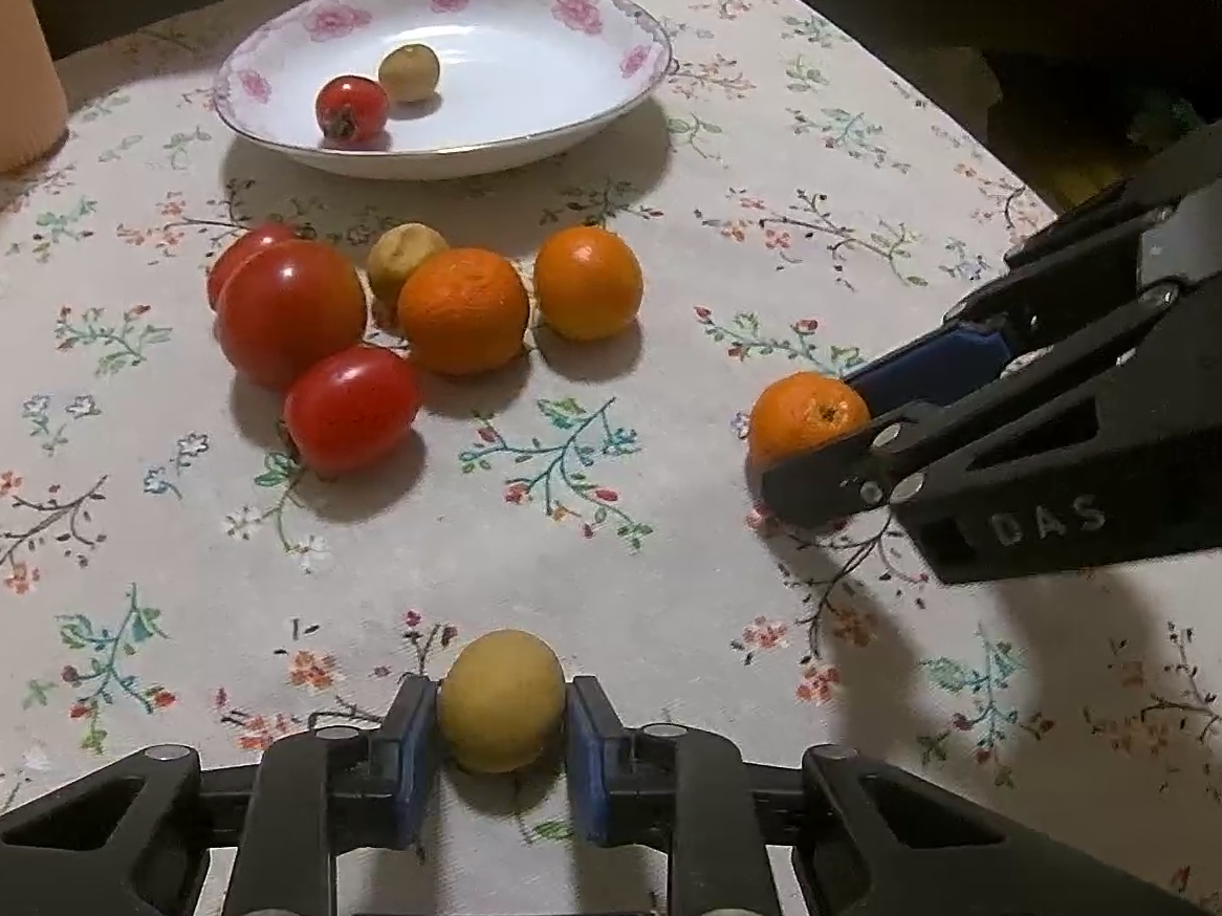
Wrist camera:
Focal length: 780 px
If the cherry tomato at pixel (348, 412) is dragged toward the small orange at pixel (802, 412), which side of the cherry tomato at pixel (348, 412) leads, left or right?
Right.

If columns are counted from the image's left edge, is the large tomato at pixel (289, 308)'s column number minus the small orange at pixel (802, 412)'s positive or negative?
Negative.

